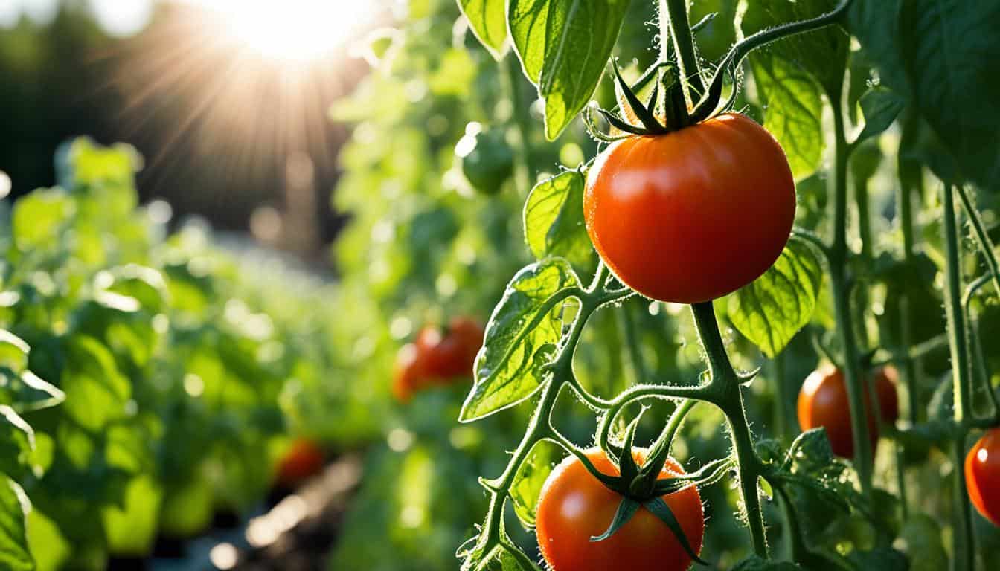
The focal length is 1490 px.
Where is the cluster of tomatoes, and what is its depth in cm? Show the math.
Pixel: (437, 357)
Endpoints: (392, 388), (482, 326)
Size in pixels = sqrt((482 - 392)^2 + (388 - 326)^2) = 109 px
Physical size ≈ 9.8 cm
Depth = focal length * physical size / size in pixels = 1490 * 9.8 / 109 = 134.0 cm
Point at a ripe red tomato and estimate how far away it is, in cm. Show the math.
Pixel: (691, 209)
Endpoints: (589, 233), (793, 181)
Size in pixels = sqrt((793 - 589)^2 + (233 - 181)^2) = 211 px
Physical size ≈ 7.0 cm
Depth = focal length * physical size / size in pixels = 1490 * 7.0 / 211 = 49.4 cm
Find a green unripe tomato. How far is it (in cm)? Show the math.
Pixel: (485, 158)
Endpoints: (472, 123), (496, 192)
Size in pixels = sqrt((496 - 472)^2 + (192 - 123)^2) = 73 px
Physical size ≈ 4.1 cm
Depth = focal length * physical size / size in pixels = 1490 * 4.1 / 73 = 83.7 cm
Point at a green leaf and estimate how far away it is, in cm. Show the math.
Pixel: (520, 338)
Endpoints: (482, 416), (558, 258)
Size in pixels = sqrt((558 - 482)^2 + (416 - 258)^2) = 175 px
Physical size ≈ 6.4 cm
Depth = focal length * physical size / size in pixels = 1490 * 6.4 / 175 = 54.5 cm
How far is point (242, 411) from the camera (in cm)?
152.1
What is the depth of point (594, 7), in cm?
49.9
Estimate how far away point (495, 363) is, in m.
0.538
